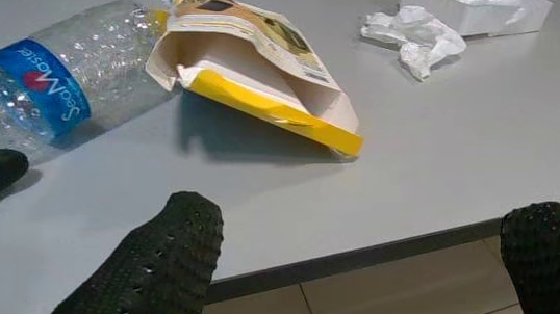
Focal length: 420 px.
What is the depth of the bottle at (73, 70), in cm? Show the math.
Physical size: about 6.6 cm
Edges: (53, 25), (100, 132)
Size in pixels = sqrt((100 - 53)^2 + (132 - 25)^2) = 117 px
Distance from the camera = focal length * physical size / size in pixels = 420 * 6.6 / 117 = 23.7 cm
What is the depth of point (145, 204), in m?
0.210
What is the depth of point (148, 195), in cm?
21.5
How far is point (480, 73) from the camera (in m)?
0.373
